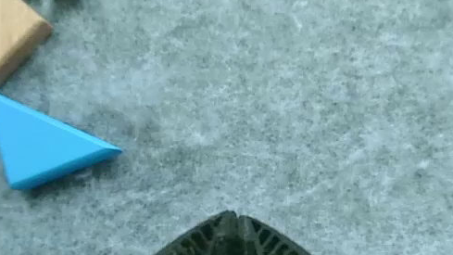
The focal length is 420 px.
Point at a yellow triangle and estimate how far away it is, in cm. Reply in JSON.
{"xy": [5, 29], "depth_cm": 13.3}
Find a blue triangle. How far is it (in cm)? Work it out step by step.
Pixel: (42, 149)
Opposite edges: (21, 188), (52, 119)
Apparent size = sqrt((52 - 21)^2 + (188 - 119)^2) = 76 px
Real size: about 2.3 cm
Distance = focal length * real size / apparent size = 420 * 2.3 / 76 = 12.7 cm
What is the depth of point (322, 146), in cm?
14.0
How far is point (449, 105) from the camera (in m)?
0.143
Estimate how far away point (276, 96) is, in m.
0.142
